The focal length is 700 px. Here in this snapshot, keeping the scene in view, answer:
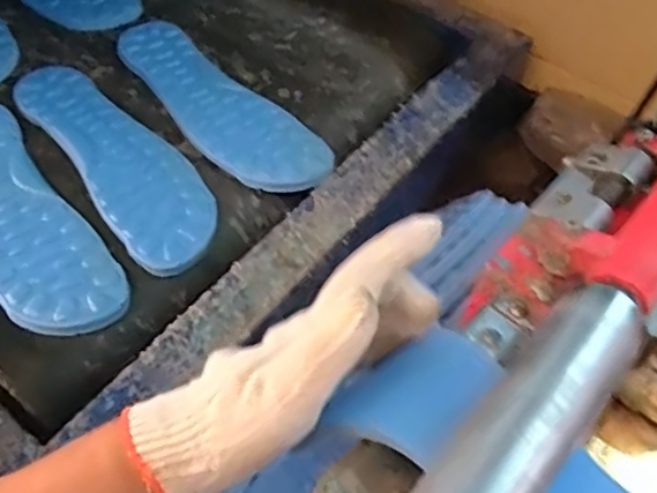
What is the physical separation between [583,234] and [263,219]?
25.6 centimetres

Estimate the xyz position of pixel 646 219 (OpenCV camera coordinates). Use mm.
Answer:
(162, -14, 369)

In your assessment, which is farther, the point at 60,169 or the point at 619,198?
the point at 60,169

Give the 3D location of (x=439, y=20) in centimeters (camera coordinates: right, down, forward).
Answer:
(10.9, -22.5, 69.4)

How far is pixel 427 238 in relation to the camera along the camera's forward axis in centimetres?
34.3

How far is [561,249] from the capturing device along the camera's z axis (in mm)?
367

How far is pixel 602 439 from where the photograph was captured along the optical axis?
34.2 cm

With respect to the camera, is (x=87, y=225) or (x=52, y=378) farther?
(x=87, y=225)

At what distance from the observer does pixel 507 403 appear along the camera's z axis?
0.952 ft

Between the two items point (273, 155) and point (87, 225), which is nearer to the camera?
point (87, 225)

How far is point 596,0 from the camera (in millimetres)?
637

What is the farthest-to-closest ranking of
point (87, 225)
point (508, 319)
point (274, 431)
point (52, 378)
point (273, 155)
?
point (273, 155) > point (87, 225) > point (52, 378) > point (508, 319) > point (274, 431)

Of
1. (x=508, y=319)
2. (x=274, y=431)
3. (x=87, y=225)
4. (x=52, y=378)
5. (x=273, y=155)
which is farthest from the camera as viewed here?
(x=273, y=155)

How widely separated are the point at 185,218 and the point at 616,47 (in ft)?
1.405

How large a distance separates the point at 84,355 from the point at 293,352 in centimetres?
22.1

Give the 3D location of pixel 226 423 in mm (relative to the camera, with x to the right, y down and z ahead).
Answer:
(-42, 72, 294)

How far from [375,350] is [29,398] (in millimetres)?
229

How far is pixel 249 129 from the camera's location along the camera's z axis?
56.7cm

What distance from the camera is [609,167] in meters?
0.412

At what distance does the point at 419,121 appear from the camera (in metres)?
0.594

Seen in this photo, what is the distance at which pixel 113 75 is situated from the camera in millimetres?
612

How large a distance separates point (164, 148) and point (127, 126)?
0.126 ft

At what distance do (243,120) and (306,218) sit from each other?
0.361 ft
